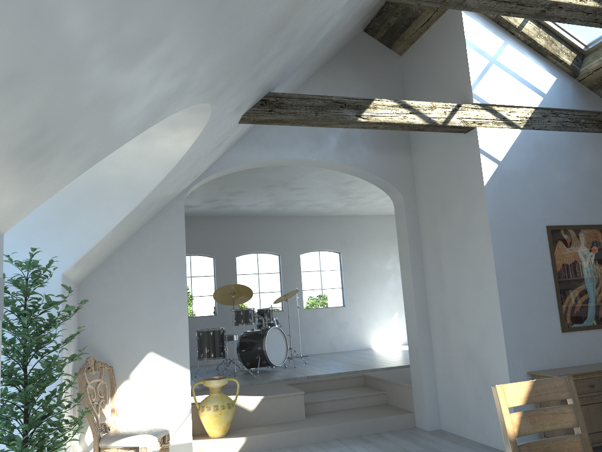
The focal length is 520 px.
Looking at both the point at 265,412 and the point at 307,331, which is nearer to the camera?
the point at 265,412

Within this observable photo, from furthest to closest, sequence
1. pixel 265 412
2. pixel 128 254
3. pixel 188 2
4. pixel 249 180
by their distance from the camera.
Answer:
pixel 249 180, pixel 265 412, pixel 128 254, pixel 188 2

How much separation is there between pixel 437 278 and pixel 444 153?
139 cm

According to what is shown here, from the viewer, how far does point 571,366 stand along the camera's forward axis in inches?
196

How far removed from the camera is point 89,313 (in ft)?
16.3

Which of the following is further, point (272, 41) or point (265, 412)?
point (265, 412)

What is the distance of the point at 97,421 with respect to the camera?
4.48 m

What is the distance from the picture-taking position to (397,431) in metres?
5.92

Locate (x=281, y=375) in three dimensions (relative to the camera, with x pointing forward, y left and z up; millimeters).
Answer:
(7584, 278, -2176)

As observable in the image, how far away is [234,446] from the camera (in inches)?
213

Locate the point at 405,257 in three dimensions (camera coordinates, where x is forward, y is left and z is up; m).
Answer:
(6.22, -1.25, -0.38)

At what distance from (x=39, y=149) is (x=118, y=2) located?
2.06 ft

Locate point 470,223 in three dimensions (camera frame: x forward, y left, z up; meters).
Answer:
(5.29, -1.72, 0.03)

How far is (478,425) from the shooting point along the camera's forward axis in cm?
521

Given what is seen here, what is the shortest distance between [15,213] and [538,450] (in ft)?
8.35

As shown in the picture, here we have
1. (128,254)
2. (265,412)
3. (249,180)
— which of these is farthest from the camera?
(249,180)

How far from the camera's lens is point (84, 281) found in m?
5.02

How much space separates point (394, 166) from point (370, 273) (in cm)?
561

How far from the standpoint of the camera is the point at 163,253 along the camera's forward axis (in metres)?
5.28

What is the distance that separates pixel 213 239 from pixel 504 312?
688cm

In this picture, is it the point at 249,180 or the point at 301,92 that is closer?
the point at 301,92

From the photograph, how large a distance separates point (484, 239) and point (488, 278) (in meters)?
0.37

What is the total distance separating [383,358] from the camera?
29.4 ft
